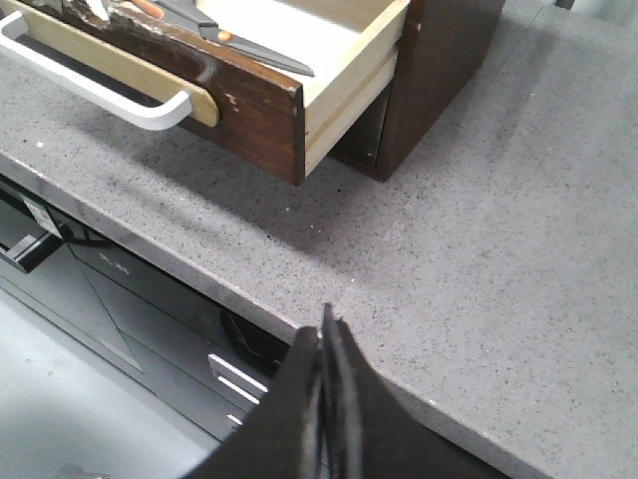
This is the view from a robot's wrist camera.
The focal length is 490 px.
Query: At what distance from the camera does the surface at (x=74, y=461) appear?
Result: About 1116 mm
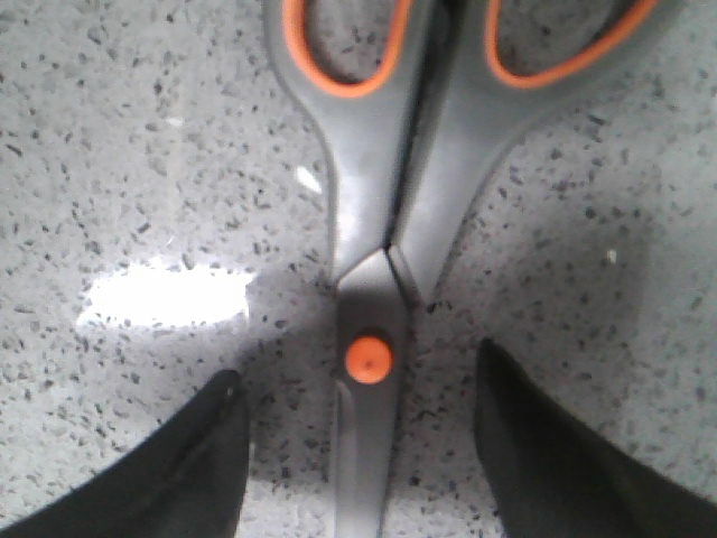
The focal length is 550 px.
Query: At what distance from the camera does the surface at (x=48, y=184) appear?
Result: About 121 mm
